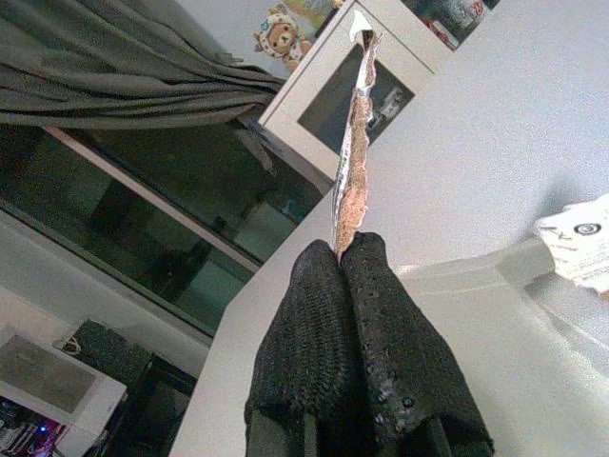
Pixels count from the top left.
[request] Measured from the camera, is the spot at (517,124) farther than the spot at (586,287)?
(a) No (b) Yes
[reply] b
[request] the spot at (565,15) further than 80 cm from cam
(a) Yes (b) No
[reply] b
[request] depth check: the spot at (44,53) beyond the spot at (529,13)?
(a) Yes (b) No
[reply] a
